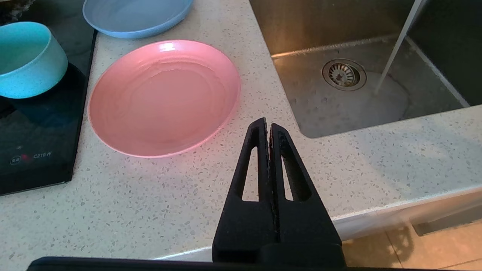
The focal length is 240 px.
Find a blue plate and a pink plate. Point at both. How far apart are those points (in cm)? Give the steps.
Blue plate: pixel (136, 16), depth ~ 47.2 cm
Pink plate: pixel (165, 97), depth ~ 36.9 cm
Difference across the image ~ 19.7 cm
Depth difference = 47.2 - 36.9 = 10.3 cm
Total distance = sqrt(difference across the image**2 + depth difference**2) = sqrt(19.7**2 + 10.3**2) = 22.2 cm
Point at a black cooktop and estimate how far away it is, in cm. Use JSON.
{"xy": [34, 143], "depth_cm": 32.0}
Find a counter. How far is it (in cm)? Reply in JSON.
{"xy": [150, 203], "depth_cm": 27.6}
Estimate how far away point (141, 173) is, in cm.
29.6
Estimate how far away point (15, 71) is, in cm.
32.4
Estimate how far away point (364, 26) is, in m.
0.689
